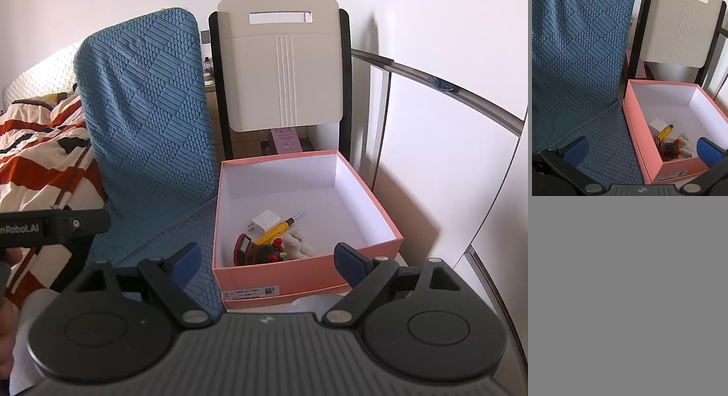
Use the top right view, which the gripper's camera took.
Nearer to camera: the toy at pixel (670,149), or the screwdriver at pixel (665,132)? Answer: The toy
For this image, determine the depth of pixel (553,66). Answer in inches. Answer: Around 20.6 inches
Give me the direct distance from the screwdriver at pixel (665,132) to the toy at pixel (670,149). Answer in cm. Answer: Around 10.9 centimeters
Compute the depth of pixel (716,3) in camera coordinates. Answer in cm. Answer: Around 52.2 centimeters
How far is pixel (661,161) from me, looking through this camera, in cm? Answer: Around 33.2 centimeters
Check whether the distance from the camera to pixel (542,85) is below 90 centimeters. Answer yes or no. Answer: Yes
